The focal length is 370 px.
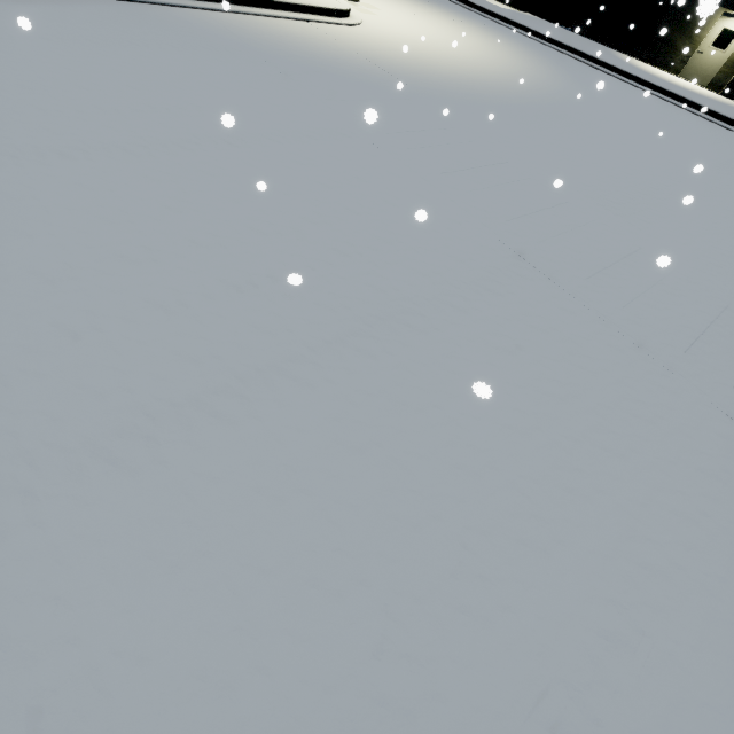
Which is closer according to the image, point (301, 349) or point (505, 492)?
point (505, 492)

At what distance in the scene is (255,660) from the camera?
6.05ft

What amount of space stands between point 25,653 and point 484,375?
3380mm

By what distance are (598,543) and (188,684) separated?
265 cm

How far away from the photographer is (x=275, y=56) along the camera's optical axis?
306 inches

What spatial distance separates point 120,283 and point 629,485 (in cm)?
454

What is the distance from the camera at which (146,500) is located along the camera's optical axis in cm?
216

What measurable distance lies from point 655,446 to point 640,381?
79 centimetres

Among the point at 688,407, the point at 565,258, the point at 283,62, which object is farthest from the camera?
the point at 283,62

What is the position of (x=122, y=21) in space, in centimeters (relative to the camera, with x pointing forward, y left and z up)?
(711, 475, 670)

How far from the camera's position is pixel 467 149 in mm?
6805

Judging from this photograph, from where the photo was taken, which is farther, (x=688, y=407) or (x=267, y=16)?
(x=267, y=16)

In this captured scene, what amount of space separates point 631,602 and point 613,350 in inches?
100.0

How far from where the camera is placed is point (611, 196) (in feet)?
22.6

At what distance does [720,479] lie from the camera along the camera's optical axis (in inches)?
127

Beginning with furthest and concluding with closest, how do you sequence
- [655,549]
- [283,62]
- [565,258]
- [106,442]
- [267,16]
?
[267,16], [283,62], [565,258], [655,549], [106,442]

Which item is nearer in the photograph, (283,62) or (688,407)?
(688,407)

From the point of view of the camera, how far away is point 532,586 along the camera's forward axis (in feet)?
7.66

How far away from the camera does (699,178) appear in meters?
8.92

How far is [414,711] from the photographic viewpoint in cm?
186

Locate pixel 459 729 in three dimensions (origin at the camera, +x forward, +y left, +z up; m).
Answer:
(1.84, -0.46, -1.82)

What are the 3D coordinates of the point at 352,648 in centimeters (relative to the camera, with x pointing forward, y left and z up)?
(195, 8, -149)

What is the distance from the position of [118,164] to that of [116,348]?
2.78 m
